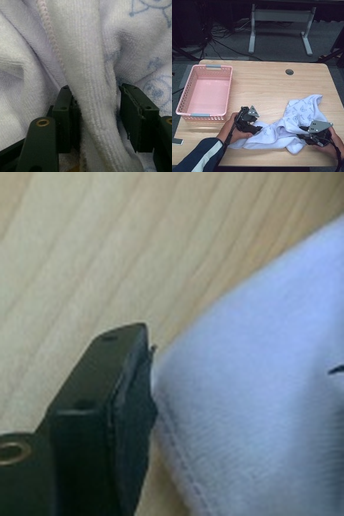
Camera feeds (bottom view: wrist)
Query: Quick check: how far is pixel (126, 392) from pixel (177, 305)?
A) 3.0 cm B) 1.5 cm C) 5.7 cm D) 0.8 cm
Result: C
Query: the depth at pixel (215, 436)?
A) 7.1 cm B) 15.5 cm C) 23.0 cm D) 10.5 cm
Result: D
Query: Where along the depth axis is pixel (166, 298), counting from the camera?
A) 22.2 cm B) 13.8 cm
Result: B
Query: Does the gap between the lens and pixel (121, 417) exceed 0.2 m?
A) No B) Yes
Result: A
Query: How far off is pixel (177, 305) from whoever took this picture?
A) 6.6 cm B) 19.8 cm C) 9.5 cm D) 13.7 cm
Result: D
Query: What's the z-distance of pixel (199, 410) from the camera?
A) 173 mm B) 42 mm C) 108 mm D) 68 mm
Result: C
